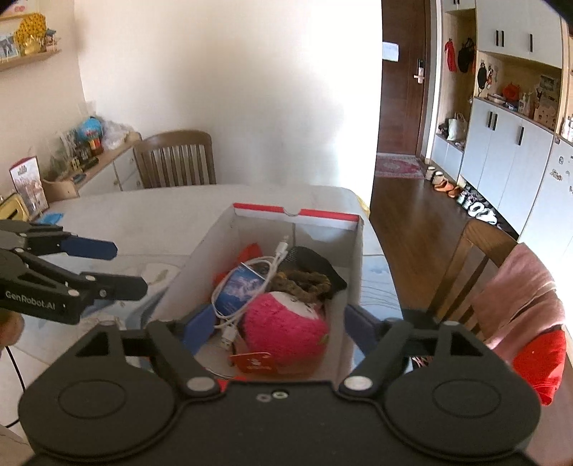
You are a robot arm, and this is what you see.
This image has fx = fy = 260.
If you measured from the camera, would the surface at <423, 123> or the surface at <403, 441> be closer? The surface at <403, 441> sits closer.
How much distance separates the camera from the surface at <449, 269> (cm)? The surface at <449, 269> sits about 68.3 centimeters away.
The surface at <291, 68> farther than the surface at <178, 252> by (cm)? Estimated 53.7 centimeters.
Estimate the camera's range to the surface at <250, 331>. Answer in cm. It's roughly 27.1 centimeters from the lens.
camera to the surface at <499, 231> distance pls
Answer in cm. Close to 49.4 centimeters.
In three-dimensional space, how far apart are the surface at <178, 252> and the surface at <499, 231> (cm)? Just about 73.5 centimeters.
